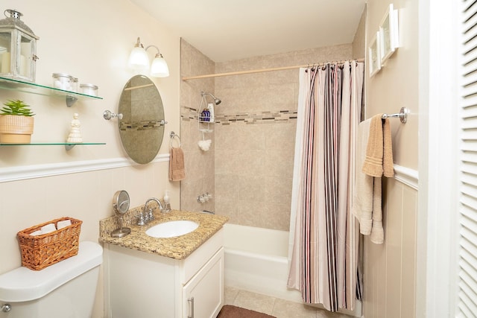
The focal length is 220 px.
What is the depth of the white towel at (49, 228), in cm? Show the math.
Edges: (40, 230), (55, 226)
Real size: about 7.3 cm
Size in the image = sqrt((55 - 40)^2 + (230 - 226)^2) = 16 px
Distance from the camera = focal length * real size / size in the image = 220 * 7.3 / 16 = 100.4 cm
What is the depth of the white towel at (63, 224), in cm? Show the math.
Edges: (56, 226), (71, 221)
Real size: about 7.7 cm
Size in the image = sqrt((71 - 56)^2 + (226 - 221)^2) = 16 px
Distance from the camera = focal length * real size / size in the image = 220 * 7.7 / 16 = 105.9 cm
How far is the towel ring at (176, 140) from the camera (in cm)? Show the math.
Edges: (174, 131), (175, 147)
Real size: about 15.0 cm
Size in the image = sqrt((175 - 174)^2 + (147 - 131)^2) = 16 px
Distance from the camera = focal length * real size / size in the image = 220 * 15.0 / 16 = 206.2 cm
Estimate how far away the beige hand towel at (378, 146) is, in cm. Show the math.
Edges: (376, 115), (378, 177)
Real size: about 28.7 cm
Size in the image = sqrt((378 - 376)^2 + (177 - 115)^2) = 62 px
Distance from the camera = focal length * real size / size in the image = 220 * 28.7 / 62 = 101.8 cm
